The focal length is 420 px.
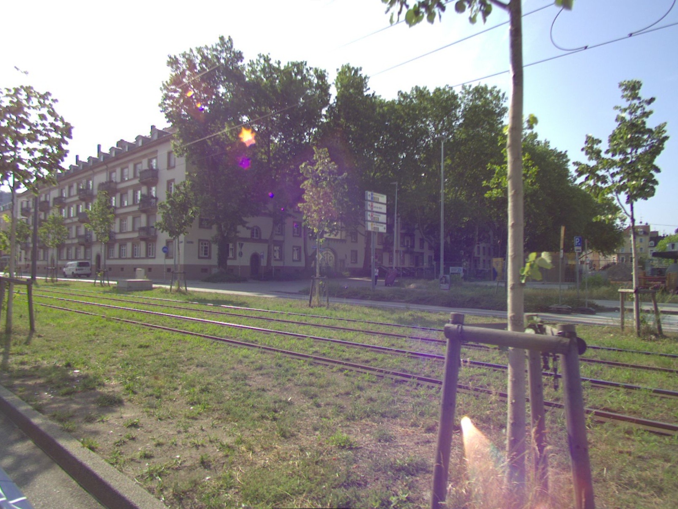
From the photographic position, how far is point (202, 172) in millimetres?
36891

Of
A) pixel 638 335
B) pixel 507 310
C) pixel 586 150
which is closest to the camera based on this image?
pixel 638 335

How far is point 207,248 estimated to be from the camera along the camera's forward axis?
4515 centimetres

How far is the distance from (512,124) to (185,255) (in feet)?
143

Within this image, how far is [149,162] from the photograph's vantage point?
158 ft

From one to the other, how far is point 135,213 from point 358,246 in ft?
107

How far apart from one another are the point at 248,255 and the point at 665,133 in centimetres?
4319

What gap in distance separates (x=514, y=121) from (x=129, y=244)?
54.8m

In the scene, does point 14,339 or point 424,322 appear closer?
point 14,339

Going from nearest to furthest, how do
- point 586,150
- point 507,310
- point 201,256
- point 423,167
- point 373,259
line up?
point 586,150
point 507,310
point 201,256
point 423,167
point 373,259

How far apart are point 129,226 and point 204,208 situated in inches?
775

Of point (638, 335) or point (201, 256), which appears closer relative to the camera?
point (638, 335)

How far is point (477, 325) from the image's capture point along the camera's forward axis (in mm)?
11763

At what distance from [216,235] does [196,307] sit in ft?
82.3

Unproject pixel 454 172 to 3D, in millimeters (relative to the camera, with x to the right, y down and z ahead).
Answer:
(15062, -10385, 56090)

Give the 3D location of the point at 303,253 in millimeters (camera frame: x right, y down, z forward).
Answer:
(-4809, -199, 56541)

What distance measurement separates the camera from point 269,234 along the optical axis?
170 ft

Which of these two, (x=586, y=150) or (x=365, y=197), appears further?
(x=365, y=197)

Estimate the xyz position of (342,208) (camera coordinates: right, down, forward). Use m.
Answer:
(0.12, -1.70, 16.06)

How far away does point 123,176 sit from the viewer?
52.4m

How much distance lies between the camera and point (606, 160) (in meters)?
10.2

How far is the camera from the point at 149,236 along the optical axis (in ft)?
150

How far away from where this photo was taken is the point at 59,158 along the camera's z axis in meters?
9.38
